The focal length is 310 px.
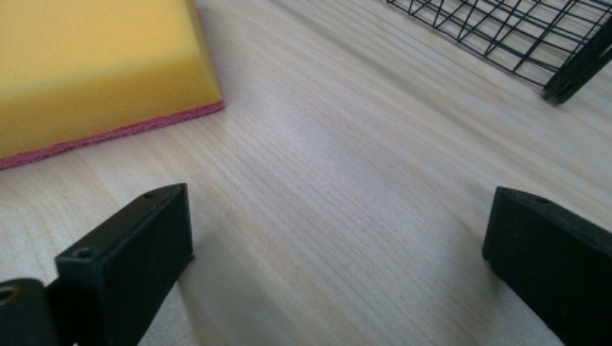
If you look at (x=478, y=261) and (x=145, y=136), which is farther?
(x=145, y=136)

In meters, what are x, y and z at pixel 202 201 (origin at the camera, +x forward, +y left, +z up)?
(0.107, 0.035, -0.010)

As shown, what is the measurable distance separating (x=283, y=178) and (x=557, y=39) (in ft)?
0.457

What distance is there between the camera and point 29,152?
0.353ft

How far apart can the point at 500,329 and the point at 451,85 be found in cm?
9.0

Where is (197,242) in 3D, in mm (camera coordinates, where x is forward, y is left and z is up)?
(100, 35, -22)

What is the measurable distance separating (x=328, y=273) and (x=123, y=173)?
8.0 cm

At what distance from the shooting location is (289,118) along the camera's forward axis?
0.121 metres

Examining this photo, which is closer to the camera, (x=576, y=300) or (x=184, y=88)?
(x=576, y=300)

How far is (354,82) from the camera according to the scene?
5.09 inches

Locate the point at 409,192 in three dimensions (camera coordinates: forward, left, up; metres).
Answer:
(0.107, -0.035, -0.007)

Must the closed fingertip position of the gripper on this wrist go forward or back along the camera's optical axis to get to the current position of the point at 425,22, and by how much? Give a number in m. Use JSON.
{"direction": "forward", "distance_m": 0.033}

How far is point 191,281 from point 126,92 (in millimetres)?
63

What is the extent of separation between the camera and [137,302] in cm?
6.1

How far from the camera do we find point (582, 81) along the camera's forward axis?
0.369ft

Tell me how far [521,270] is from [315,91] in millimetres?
91

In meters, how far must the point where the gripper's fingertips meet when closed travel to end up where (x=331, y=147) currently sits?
0.016

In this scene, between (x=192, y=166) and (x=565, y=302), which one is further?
(x=192, y=166)

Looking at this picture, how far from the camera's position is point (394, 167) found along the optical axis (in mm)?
111

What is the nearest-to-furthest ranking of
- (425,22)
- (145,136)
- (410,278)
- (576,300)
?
(576,300), (410,278), (145,136), (425,22)

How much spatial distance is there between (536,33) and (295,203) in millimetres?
136

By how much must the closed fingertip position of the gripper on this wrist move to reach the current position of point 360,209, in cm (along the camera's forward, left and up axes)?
(-0.8, -0.9, -0.6)

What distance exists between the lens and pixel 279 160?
113mm

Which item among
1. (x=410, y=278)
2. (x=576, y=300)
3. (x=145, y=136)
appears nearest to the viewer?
(x=576, y=300)

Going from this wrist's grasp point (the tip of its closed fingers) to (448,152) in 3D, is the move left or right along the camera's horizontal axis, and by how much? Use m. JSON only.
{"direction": "right", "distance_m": 0.043}

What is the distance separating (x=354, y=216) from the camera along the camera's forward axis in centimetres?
10.3

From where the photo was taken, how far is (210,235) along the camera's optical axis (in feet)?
0.332
